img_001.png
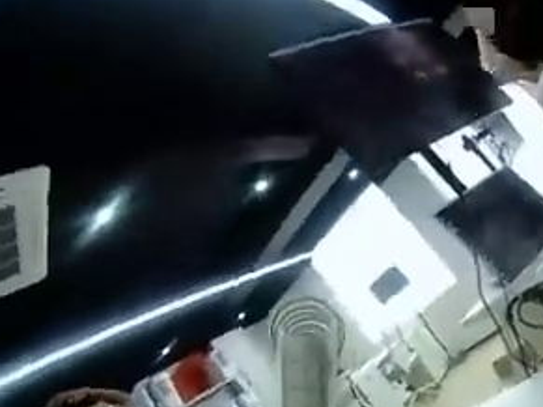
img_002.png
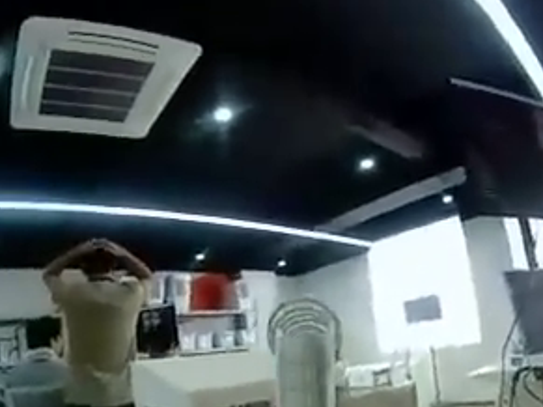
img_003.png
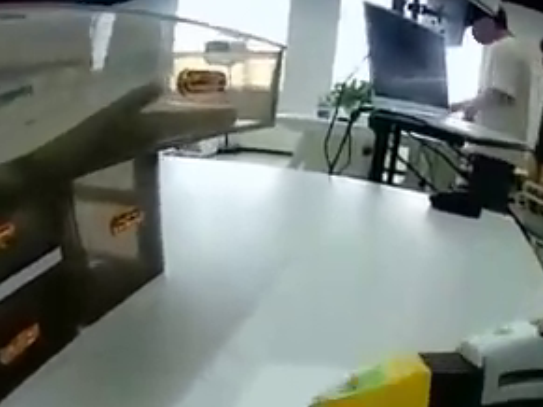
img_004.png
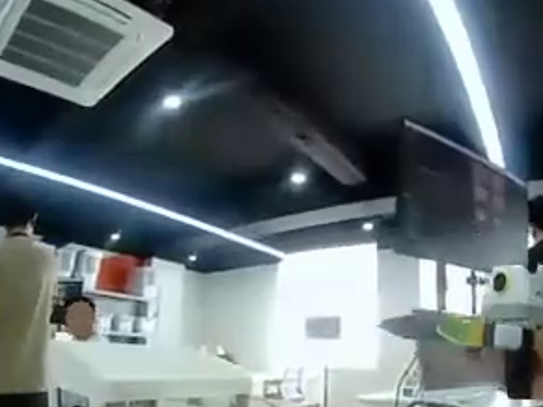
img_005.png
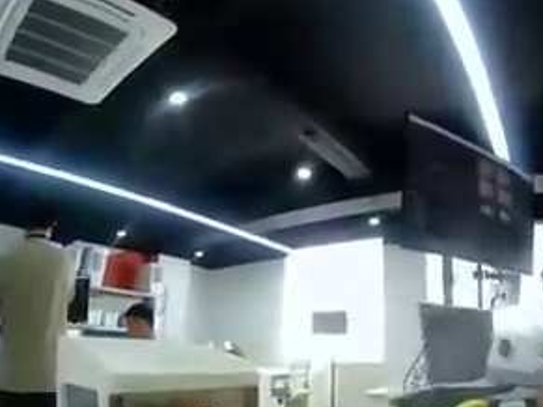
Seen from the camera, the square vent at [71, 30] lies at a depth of 1.69 meters.
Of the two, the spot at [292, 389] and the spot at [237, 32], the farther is the spot at [292, 389].
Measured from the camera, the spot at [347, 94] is 3.03 meters away.
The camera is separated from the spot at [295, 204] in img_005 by 5.01 meters.
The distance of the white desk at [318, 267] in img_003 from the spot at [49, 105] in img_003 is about 0.31 meters.
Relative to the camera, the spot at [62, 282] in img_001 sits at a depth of 2.98 meters.
